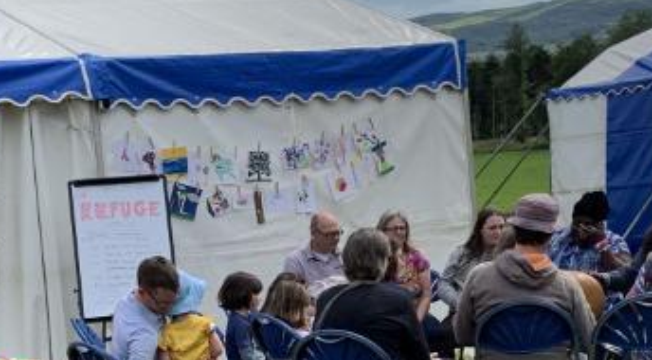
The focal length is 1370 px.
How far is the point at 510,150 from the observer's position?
36.1 m

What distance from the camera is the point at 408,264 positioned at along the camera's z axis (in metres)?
7.25

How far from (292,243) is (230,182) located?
596 millimetres

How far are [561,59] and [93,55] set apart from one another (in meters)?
29.8

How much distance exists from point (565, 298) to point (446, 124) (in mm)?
3822

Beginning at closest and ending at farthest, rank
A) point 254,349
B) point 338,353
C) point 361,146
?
1. point 338,353
2. point 254,349
3. point 361,146

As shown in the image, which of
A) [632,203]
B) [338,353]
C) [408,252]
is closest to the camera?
[338,353]

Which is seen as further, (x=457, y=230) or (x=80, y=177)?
(x=457, y=230)

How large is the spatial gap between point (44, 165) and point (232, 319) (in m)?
1.76

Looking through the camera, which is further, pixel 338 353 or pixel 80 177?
pixel 80 177

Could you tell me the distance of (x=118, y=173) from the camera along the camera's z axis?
761 cm

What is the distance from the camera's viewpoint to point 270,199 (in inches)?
326

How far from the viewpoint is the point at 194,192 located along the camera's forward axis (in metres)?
7.95

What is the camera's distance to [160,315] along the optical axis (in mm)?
5664

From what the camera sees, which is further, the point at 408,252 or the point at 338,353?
the point at 408,252

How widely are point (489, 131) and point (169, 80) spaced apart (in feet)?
99.3

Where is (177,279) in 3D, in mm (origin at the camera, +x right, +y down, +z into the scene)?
(-609, 407, 5570)

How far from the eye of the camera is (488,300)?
5304mm

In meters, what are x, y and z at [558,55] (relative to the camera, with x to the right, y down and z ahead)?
(6.10, -3.26, 36.57)

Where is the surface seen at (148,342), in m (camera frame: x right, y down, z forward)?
(-0.73, 0.66, 5.57)

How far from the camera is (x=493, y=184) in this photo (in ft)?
91.1

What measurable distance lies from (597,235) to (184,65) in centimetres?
249

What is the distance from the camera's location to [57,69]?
7.36 m
